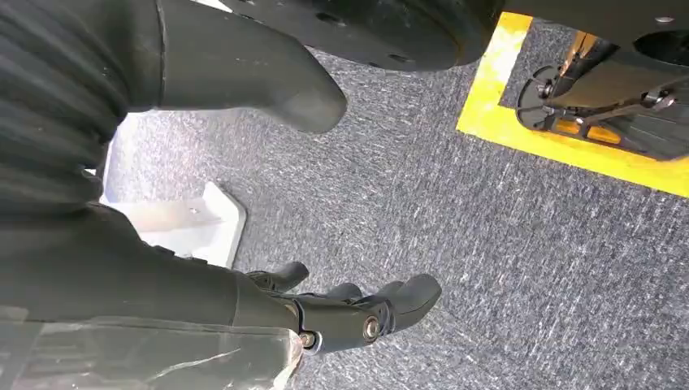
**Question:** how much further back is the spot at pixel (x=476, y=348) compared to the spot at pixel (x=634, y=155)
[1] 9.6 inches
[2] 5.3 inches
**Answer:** [2] 5.3 inches

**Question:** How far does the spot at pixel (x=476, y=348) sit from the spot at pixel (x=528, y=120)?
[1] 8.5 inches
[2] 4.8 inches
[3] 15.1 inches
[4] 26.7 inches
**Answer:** [3] 15.1 inches

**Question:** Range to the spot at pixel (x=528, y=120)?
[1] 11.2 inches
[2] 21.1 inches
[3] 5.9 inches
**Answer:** [2] 21.1 inches

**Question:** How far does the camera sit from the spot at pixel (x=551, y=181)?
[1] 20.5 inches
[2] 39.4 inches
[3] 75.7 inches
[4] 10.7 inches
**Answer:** [1] 20.5 inches

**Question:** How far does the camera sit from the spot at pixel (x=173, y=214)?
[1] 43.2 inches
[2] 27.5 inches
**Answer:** [1] 43.2 inches

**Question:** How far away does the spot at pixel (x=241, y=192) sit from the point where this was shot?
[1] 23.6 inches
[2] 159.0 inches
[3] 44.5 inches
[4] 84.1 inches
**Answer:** [3] 44.5 inches

